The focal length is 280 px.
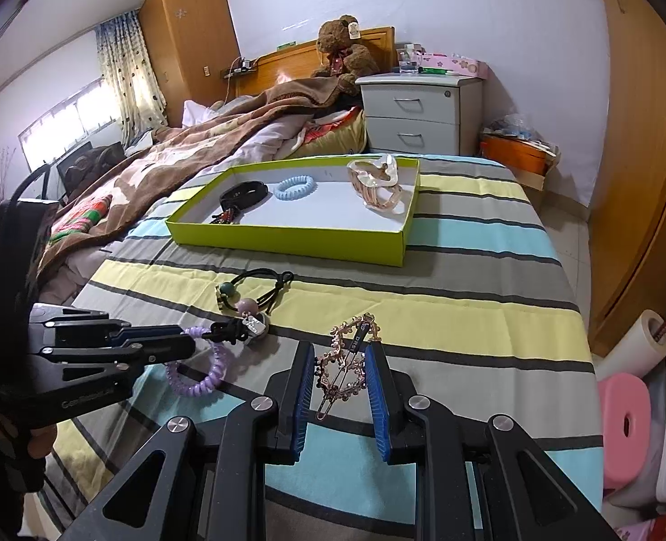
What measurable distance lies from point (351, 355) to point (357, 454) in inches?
2.21

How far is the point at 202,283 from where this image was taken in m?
0.24

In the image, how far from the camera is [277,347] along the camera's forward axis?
7.11 inches

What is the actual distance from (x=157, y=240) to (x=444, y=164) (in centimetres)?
41.8

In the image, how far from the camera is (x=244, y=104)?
1.22 metres

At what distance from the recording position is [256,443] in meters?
0.06

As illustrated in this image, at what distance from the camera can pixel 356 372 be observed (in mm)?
119

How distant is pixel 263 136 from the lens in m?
0.79

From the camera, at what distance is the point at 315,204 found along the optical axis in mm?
307

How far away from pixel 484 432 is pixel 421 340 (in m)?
0.10

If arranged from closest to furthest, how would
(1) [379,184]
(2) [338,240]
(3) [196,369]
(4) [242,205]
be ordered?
(3) [196,369], (2) [338,240], (1) [379,184], (4) [242,205]

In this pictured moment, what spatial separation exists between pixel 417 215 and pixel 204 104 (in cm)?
225.9

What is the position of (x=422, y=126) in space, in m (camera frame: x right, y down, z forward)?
(0.320, -0.524, 0.874)

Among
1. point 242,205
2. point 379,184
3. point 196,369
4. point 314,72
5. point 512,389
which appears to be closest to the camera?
point 512,389

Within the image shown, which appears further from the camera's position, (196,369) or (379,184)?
(379,184)

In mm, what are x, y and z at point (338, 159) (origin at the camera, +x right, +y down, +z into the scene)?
(6, -139, 328)

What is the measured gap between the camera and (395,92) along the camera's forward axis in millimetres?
839

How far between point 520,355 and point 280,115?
3.292 ft

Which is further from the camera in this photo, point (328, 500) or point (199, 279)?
point (199, 279)

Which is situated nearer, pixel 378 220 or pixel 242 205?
pixel 378 220

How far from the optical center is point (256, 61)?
158.5cm

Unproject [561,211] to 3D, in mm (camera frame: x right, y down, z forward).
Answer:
(1121, -307, 1006)

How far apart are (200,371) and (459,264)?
21.4 cm
